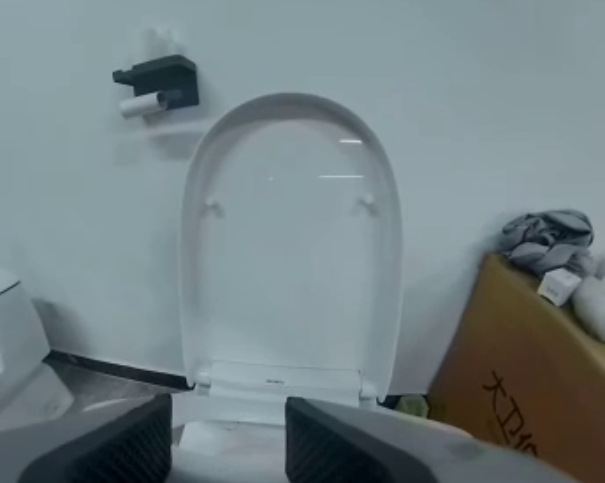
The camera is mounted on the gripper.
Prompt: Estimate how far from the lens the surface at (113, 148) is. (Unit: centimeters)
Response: 60.5 centimeters.

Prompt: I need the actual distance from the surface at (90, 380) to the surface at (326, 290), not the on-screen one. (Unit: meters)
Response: 1.223 meters.

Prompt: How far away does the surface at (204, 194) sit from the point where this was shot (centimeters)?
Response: 44.1 centimeters.

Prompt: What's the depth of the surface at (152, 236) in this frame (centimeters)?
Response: 70.0 centimeters.

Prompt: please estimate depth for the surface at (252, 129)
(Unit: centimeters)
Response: 43.1 centimeters.

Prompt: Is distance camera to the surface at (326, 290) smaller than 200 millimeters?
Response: No.

